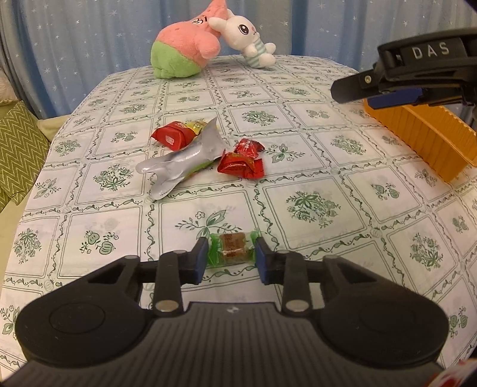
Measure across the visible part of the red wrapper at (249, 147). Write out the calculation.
True span: about 2.5 cm
Edges: (237, 143), (259, 151)
Span in the image = sqrt((259 - 237)^2 + (151 - 143)^2) = 23 px
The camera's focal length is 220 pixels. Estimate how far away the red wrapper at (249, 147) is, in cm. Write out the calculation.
Depth = focal length * true span / span in the image = 220 * 2.5 / 23 = 23.9 cm
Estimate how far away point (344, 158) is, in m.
0.245
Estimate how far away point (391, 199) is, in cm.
19.8
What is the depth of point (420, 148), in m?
0.248
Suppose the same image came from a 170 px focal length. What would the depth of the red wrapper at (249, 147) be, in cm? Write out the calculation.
Depth = focal length * true span / span in the image = 170 * 2.5 / 23 = 18.5 cm
